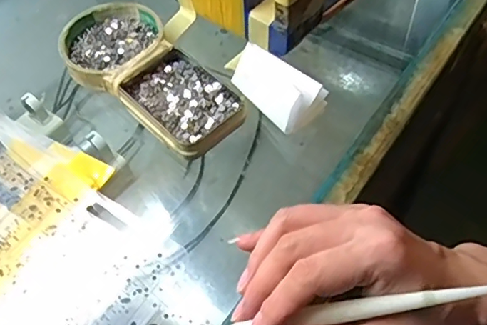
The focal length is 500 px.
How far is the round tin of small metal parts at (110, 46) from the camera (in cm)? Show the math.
Edges: (71, 78), (150, 9)
Physical size ~ 8.5 cm
Apparent size = sqrt((150 - 71)**2 + (78 - 9)**2) = 105 px
Depth = focal length * physical size / apparent size = 500 * 8.5 / 105 = 40.5 cm
